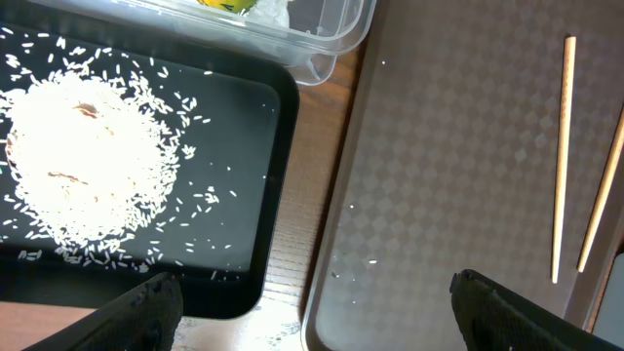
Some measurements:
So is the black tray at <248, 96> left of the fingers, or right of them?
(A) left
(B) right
A
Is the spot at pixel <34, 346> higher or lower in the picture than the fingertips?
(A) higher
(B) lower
B
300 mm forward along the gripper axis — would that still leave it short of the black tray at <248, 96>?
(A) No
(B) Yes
A
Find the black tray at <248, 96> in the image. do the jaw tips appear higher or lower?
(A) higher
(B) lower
B
